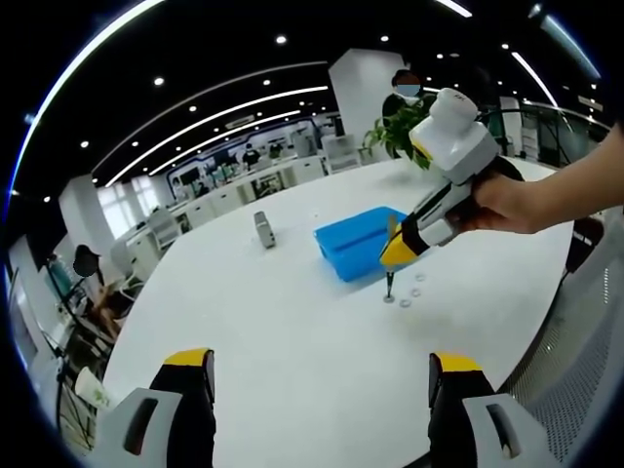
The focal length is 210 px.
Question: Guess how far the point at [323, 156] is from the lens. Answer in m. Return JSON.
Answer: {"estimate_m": 2.794}

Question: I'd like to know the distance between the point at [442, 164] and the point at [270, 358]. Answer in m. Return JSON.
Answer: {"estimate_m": 0.287}

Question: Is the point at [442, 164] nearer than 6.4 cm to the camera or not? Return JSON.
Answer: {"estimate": false}

